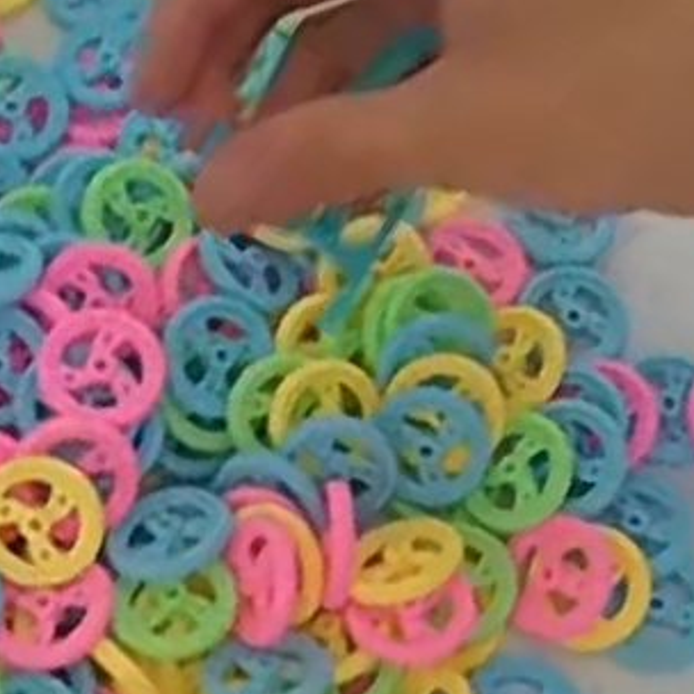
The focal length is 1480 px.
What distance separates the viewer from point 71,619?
0.34 meters

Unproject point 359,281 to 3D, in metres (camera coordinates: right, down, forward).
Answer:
(0.003, -0.017, 0.381)

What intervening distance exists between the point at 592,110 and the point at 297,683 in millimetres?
145

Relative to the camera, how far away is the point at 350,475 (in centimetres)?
36.1

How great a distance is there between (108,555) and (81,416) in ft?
0.11

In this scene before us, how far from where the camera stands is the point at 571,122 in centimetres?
26.8

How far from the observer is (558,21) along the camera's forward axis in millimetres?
259

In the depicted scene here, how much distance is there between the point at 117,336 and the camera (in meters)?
0.35

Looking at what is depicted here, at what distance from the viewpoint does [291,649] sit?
34.1 cm

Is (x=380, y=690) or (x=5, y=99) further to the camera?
(x=5, y=99)

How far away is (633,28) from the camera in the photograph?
0.857 feet

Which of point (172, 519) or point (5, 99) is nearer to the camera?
point (172, 519)

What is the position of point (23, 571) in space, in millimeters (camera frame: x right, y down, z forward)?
(-74, 51, 337)

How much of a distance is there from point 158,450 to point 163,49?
0.12 metres

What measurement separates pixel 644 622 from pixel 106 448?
137 millimetres

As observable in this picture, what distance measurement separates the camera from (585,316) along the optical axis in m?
0.39

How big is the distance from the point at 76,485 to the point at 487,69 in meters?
0.14

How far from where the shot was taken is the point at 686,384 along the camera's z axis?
15.05 inches

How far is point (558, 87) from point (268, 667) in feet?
0.49

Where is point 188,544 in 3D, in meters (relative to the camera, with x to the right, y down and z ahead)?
(-0.037, 0.046, 0.346)
